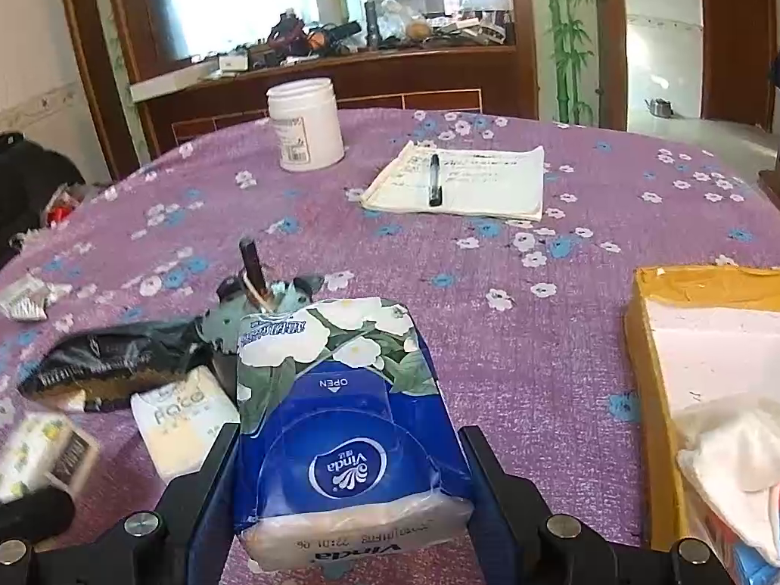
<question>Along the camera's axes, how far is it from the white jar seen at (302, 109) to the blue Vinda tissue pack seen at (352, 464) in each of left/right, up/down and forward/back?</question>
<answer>5 cm to the right; 28 cm down; 42 cm back</answer>
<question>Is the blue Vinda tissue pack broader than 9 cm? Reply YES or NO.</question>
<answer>NO</answer>
